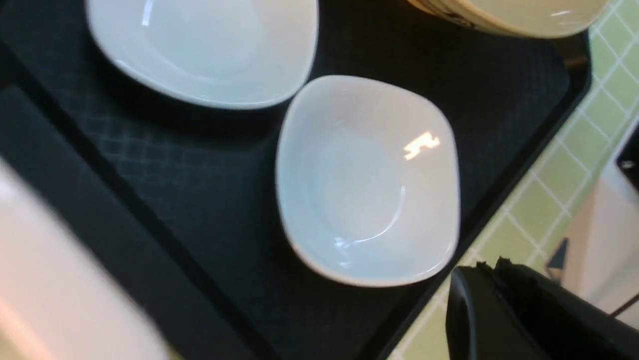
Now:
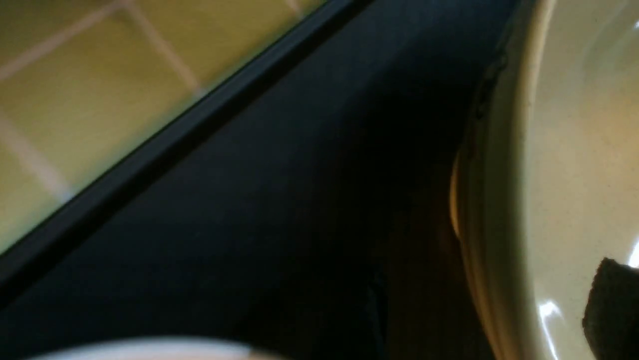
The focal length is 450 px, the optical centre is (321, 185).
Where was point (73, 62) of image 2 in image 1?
out of view
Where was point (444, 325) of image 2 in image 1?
[377, 17]
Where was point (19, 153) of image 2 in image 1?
out of view
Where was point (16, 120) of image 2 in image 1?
out of view
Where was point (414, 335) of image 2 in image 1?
on the gripper
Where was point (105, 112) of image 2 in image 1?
out of view
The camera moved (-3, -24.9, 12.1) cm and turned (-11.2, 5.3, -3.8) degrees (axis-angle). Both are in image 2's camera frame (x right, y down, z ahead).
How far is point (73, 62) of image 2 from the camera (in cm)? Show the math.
In image 1: out of view, so can't triangulate
Depth ≈ 13.3 cm
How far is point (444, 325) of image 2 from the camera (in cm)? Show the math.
In image 1: (377, 17)
Lens distortion: small
Corrected for the turn = (377, 17) rotated by (11.2, -5.3, 3.8) degrees = (354, -87)
Disparity in y = -87 - 325 = -412 px
Pixels from centre = -87 - 185 = -272 px
Depth = (focal length × move down - pixels from centre × move ahead) / disparity = (450 × (-24.9) - (-272) × 12.1) / (-412) = (-11205 - (-3291.2)) / (-412) = -7913.8 / (-412) = 19.2 cm
